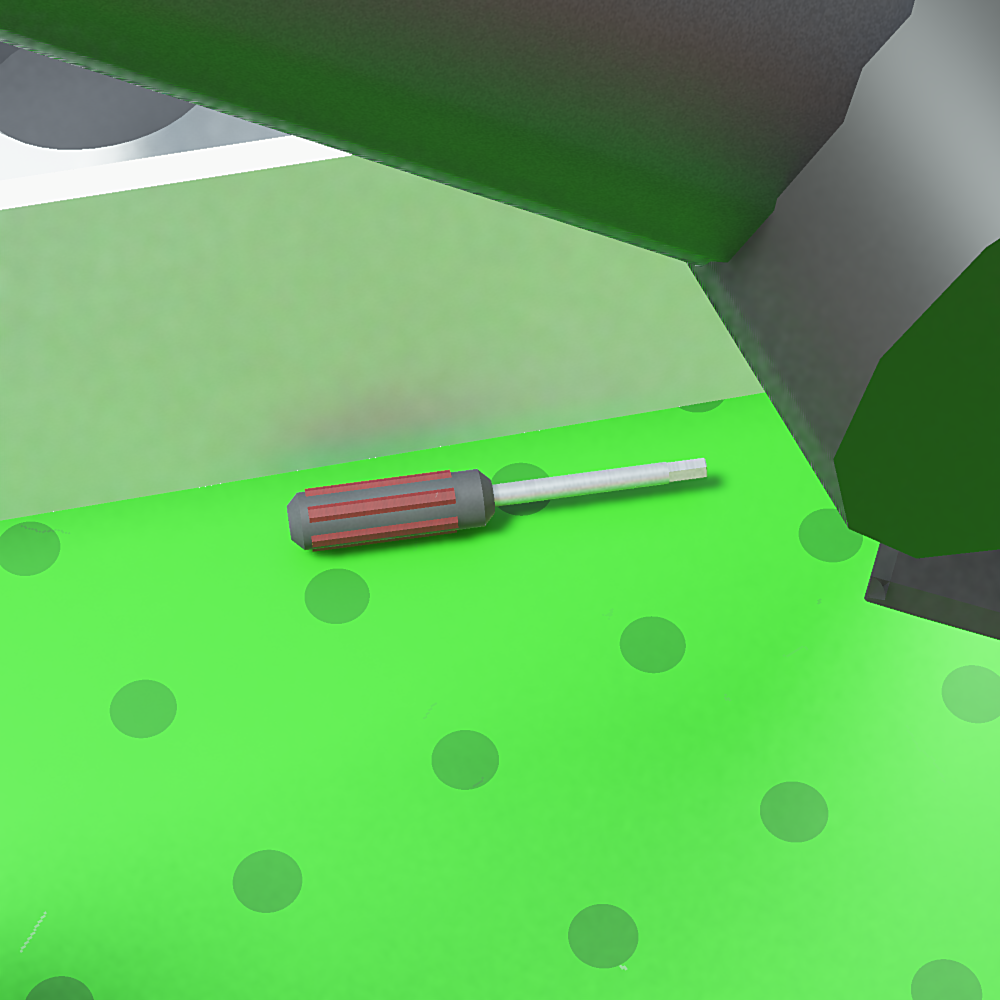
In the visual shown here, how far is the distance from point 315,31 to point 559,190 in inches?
1.57

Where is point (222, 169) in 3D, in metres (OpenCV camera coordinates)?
(-0.062, -0.073, 0.629)

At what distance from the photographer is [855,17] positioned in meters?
0.32

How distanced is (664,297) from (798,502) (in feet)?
0.22

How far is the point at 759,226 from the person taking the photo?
33.4 cm

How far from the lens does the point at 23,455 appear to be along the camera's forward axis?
27.54 inches

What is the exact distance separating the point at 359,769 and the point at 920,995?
143mm

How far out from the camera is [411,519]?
0.71m

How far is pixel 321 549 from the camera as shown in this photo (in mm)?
713

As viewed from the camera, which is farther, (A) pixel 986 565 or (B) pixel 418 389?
(B) pixel 418 389

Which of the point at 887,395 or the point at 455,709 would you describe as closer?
the point at 887,395

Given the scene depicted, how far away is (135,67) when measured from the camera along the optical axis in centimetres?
30.9

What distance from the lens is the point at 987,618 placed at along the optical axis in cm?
48.3

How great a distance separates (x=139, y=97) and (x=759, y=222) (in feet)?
1.35

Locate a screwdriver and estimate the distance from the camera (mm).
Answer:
(446,501), 707 mm

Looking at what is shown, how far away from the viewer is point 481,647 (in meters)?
0.70

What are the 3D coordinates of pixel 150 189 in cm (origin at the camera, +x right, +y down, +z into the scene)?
(-7.7, -6.9, 62.7)

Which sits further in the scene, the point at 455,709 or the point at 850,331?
the point at 455,709
